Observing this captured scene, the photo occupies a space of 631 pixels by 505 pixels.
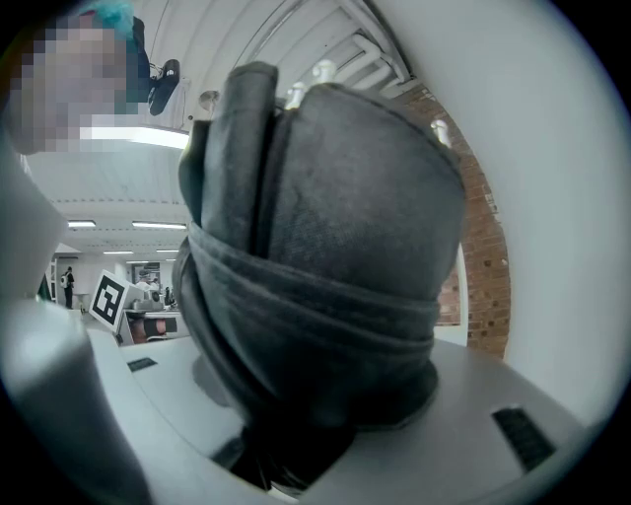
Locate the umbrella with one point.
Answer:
(324,265)

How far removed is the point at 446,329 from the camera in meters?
0.619
